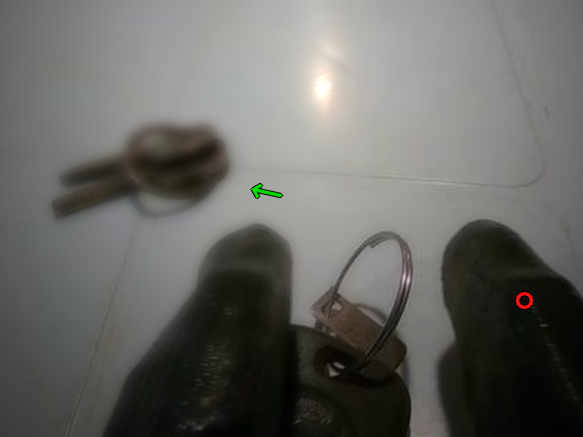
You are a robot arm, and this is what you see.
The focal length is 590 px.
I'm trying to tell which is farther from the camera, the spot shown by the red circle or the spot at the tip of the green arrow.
Of the two, the spot shown by the red circle and the spot at the tip of the green arrow, the farther is the spot at the tip of the green arrow.
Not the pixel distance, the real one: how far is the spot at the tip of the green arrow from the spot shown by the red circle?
The spot shown by the red circle lies at a distance from the spot at the tip of the green arrow of about 9.8 centimeters.
